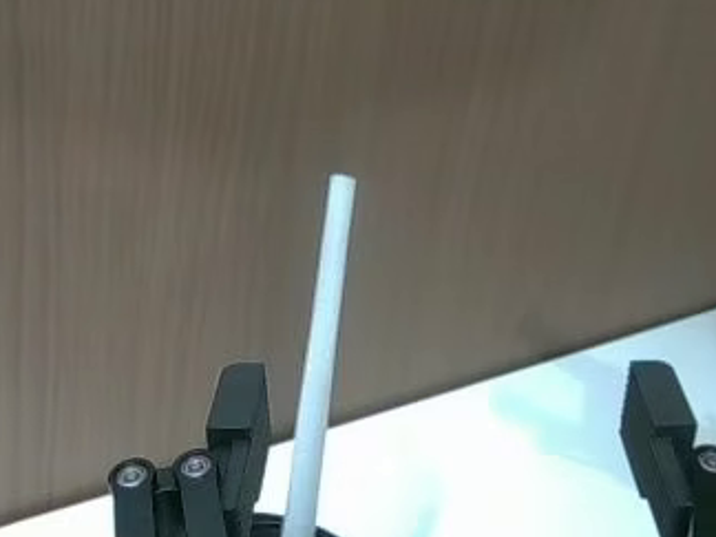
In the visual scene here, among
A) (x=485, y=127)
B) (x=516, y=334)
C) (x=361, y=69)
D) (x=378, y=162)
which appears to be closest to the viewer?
(x=361, y=69)

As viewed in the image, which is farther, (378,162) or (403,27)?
(378,162)

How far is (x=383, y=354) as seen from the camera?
0.497 metres

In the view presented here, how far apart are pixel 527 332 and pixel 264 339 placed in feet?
0.677

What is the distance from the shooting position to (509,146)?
1.583 ft

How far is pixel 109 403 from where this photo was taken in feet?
1.310

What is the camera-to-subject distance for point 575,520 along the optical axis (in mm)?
446

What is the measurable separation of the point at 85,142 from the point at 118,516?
21.1cm

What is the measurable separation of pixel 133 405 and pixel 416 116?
7.58 inches

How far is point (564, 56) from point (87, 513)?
13.30 inches

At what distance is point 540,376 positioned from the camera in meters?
0.570

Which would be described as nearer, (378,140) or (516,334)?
(378,140)

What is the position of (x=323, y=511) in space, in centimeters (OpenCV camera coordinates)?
(-1.6, 11.6, 42.7)

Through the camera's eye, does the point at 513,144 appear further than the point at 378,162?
Yes

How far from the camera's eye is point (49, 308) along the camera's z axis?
36.2 centimetres

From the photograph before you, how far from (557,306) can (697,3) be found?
0.705ft

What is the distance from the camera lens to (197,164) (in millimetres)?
372

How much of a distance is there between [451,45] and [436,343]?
0.182 m

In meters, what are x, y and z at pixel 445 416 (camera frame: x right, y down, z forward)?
(0.052, 0.086, 0.513)

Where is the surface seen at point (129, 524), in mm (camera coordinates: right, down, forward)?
(-40, 45, 159)

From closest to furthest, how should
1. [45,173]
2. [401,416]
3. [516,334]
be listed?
[45,173], [401,416], [516,334]

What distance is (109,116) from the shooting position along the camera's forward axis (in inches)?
13.40

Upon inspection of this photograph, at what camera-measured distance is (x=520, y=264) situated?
0.535m
